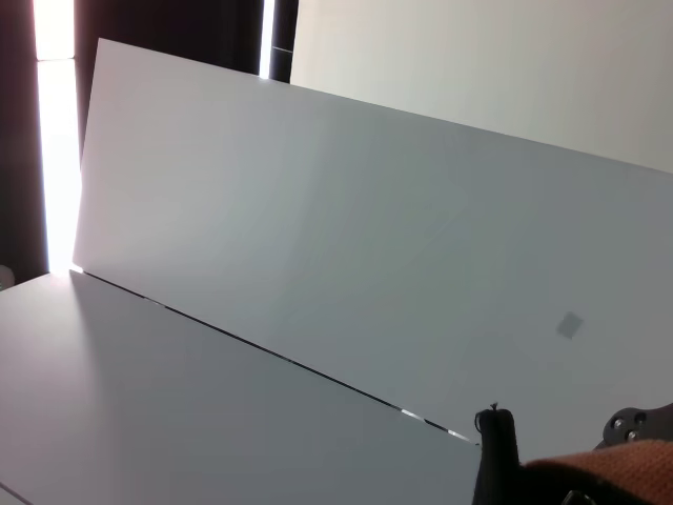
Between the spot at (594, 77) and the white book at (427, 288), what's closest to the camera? not found
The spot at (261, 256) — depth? 0.90 m
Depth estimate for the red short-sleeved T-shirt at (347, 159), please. no red short-sleeved T-shirt in this image
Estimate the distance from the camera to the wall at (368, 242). 0.83 m
